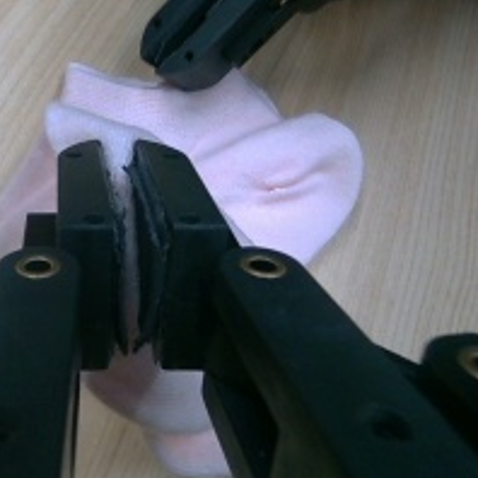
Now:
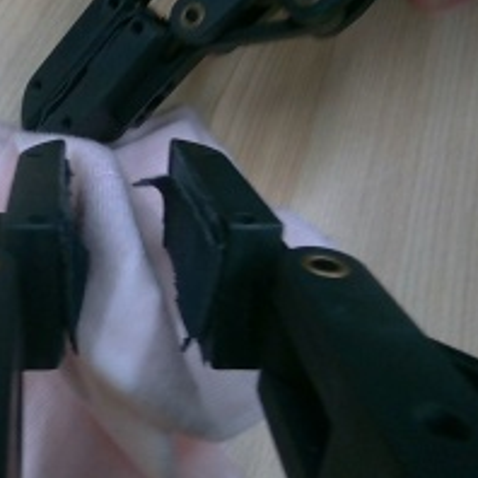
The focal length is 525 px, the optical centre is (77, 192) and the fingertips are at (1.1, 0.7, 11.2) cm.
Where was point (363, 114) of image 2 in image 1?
[385, 91]
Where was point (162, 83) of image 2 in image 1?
[267, 28]
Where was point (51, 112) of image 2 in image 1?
[175, 48]
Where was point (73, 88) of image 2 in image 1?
[197, 26]
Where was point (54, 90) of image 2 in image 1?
[174, 28]
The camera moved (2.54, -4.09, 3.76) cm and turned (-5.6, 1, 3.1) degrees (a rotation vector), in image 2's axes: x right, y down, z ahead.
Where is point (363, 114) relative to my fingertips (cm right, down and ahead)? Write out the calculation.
Same point in image 1: (385, 91)
Lens distortion: small
Without the rotation = (385, 91) rotated by (5.6, -1, -3.1) degrees = (373, 21)
Shift in y = 21 - 114 = -93 px
Pixels from centre = 21 - 192 = -171 px
Depth = (focal length * move down - pixels from centre * move ahead) / shift = (525 * (-4.09) - (-171) * 3.76) / (-93) = (-2147.25 - (-642.96)) / (-93) = -1504.29 / (-93) = 16.2 cm
Right of the camera = (x - centre x) * depth / focal length = (363 - 77) * 16.2 / 525 = 8.8 cm
Down from the camera = (y - centre y) * depth / focal length = (114 - 192) * 16.2 / 525 = -2.4 cm
From the fingertips = (right, down, depth) - fingertips = (8.8, -2.4, 16.2) - (1.1, 0.7, 11.2) = (7.7, -3.1, 5.0) cm
Would closing now pinch that exact spot? no
